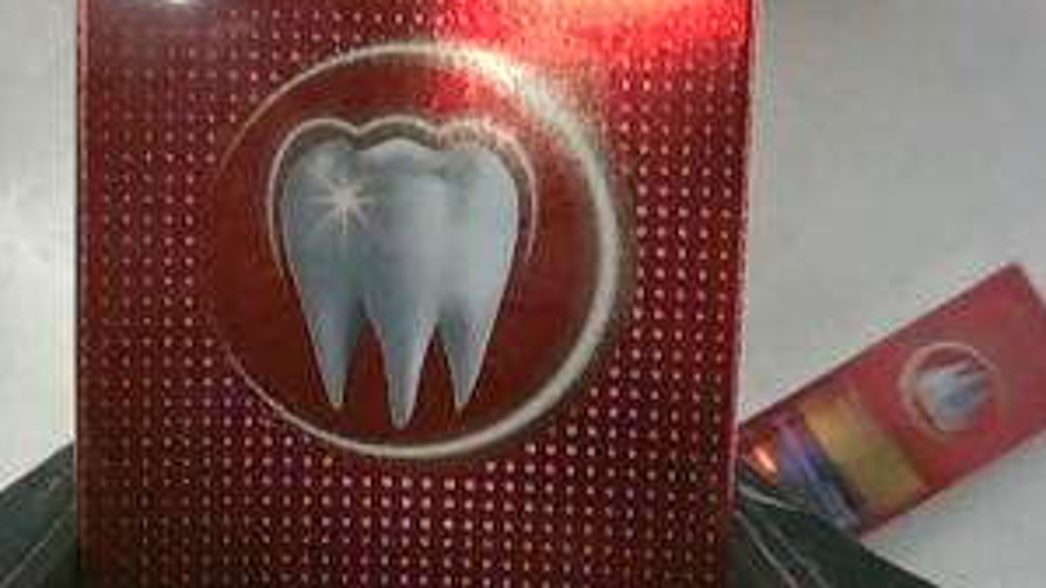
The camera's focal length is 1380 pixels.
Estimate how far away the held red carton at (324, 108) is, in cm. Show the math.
Real size ≈ 5.2 cm
Opposite edges: (82, 102), (747, 119)
Size in the image = sqrt((747 - 82)^2 + (119 - 102)^2) = 665 px
Depth = focal length * real size / size in the image = 1380 * 5.2 / 665 = 10.8 cm
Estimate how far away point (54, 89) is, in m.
0.54
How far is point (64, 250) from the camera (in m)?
0.52
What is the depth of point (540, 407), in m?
0.11
